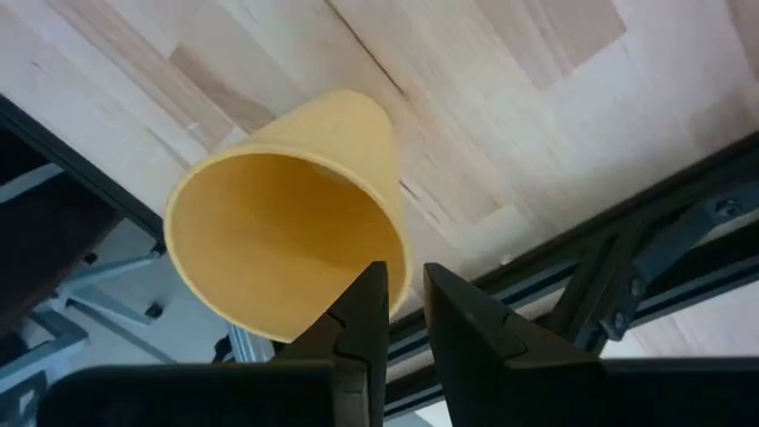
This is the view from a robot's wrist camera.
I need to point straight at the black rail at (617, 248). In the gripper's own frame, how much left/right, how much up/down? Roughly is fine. 111 mm right, then 30 mm down
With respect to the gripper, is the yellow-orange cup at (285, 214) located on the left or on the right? Left
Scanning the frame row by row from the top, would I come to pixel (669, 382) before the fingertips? No
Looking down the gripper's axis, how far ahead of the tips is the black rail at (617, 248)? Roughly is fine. 80 mm
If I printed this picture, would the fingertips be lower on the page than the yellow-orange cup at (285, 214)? Yes
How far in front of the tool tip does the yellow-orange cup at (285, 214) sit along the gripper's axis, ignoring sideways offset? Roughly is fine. 73 mm
